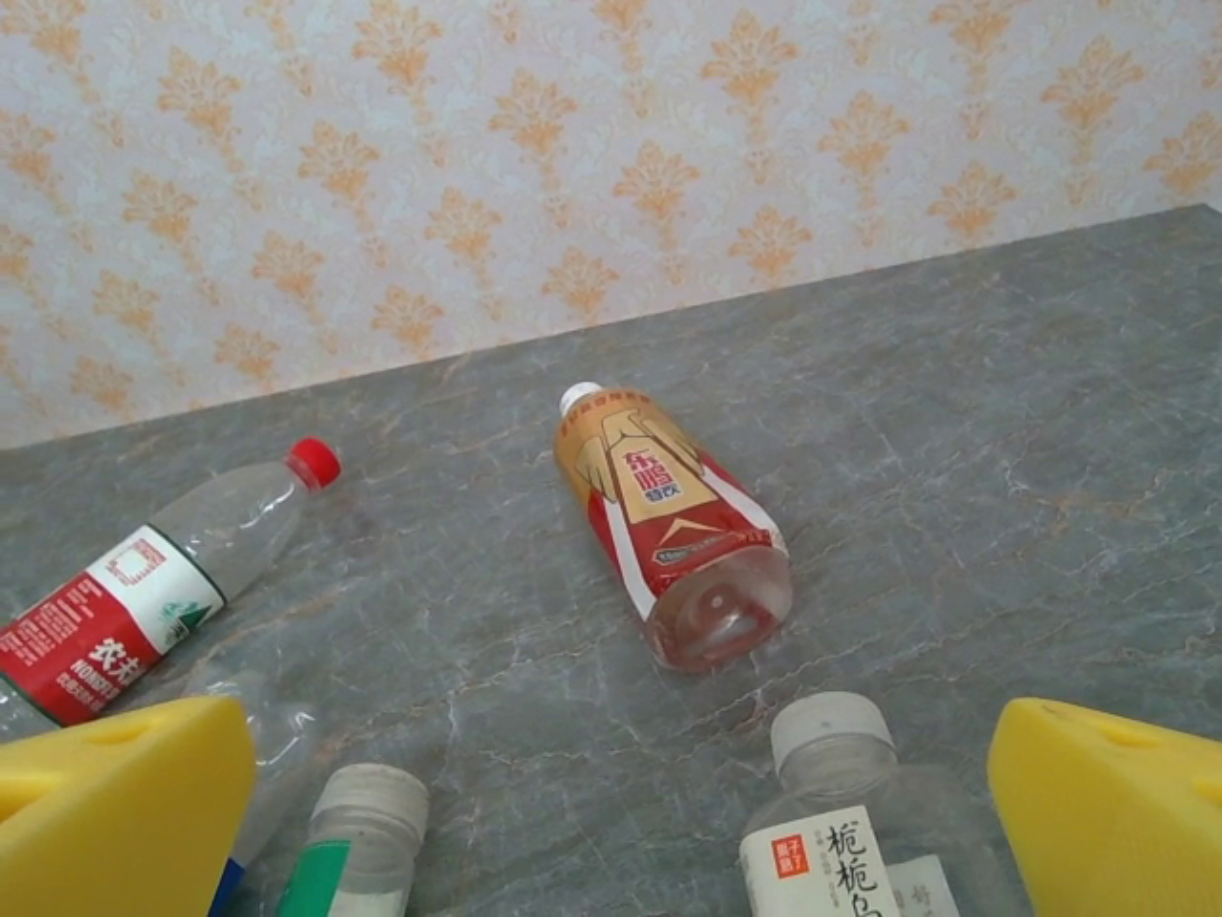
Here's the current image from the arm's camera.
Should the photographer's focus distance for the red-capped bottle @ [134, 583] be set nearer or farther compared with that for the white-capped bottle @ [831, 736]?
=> farther
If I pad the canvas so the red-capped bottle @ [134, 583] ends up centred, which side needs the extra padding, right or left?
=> left
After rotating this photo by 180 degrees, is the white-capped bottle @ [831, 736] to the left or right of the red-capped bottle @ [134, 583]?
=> left
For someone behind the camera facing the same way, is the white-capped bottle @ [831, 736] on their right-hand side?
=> yes
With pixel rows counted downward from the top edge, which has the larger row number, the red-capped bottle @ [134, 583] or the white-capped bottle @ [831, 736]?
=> the white-capped bottle
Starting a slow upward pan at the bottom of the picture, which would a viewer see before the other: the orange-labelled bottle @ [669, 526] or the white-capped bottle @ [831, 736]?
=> the white-capped bottle
